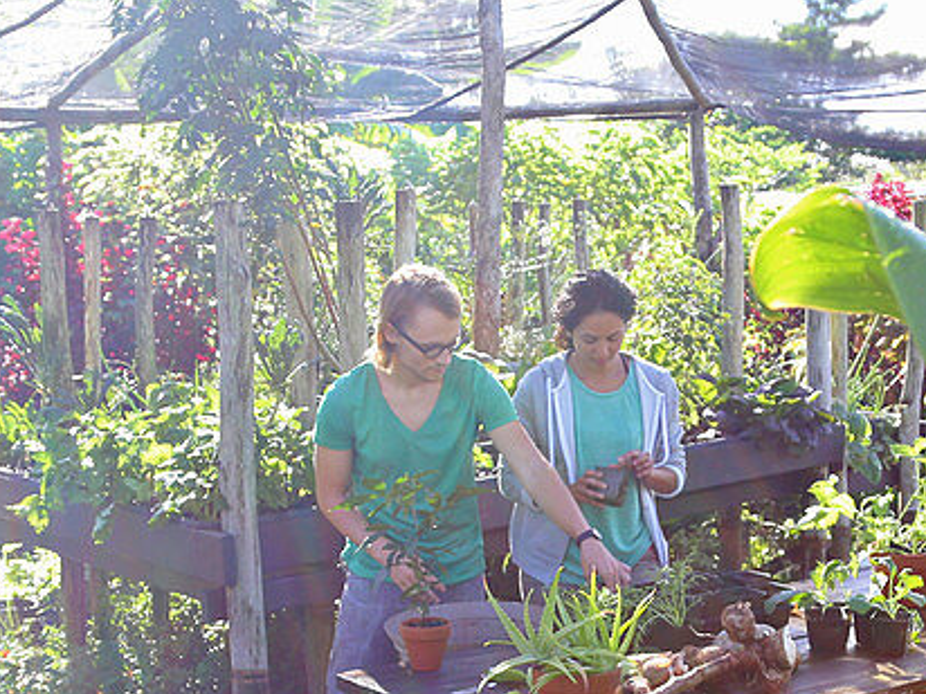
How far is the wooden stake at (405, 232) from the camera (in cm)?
546.1
